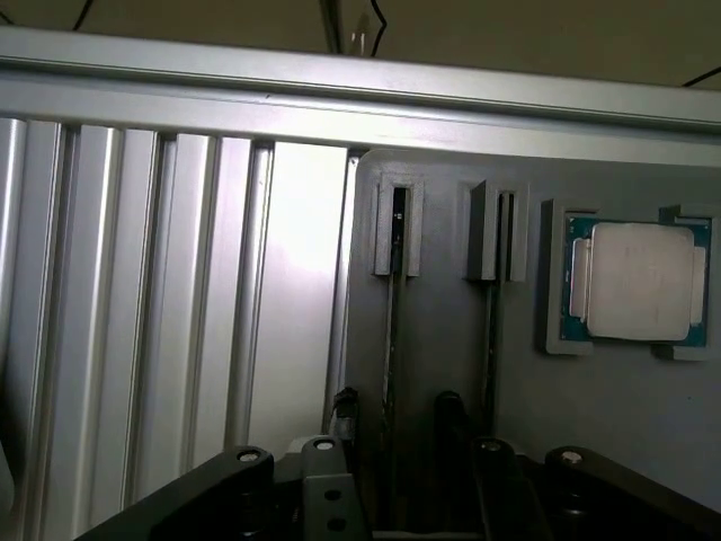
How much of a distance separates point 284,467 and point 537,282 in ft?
0.38

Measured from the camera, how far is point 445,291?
172 millimetres

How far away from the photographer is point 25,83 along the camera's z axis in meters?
0.18

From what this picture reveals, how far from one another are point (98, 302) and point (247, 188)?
77 mm

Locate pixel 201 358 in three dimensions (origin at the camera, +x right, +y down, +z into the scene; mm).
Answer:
(-65, 34, 182)

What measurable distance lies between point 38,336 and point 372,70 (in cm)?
17.5

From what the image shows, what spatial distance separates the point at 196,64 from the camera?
7.11 inches

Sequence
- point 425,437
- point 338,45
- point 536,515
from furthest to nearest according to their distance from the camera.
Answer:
1. point 338,45
2. point 425,437
3. point 536,515

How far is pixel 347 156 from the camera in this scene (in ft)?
0.60

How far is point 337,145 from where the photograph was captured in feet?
0.60

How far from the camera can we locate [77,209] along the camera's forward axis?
0.18 metres

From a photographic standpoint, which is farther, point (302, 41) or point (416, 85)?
point (302, 41)

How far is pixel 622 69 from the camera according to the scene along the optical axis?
103.1cm

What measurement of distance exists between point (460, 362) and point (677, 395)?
8.6 centimetres

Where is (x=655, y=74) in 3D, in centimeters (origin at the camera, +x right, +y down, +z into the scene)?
(69.5, -47.2, 103.1)

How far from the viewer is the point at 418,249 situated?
0.15m

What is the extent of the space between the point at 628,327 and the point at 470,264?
0.06m

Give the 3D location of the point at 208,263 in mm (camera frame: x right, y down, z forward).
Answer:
(-62, -5, 183)

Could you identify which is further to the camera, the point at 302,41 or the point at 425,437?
the point at 302,41

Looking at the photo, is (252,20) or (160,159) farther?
(252,20)

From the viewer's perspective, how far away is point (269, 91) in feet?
0.60

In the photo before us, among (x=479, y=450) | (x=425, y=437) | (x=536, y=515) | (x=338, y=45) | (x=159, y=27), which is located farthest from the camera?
(x=159, y=27)

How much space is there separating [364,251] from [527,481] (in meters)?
0.10
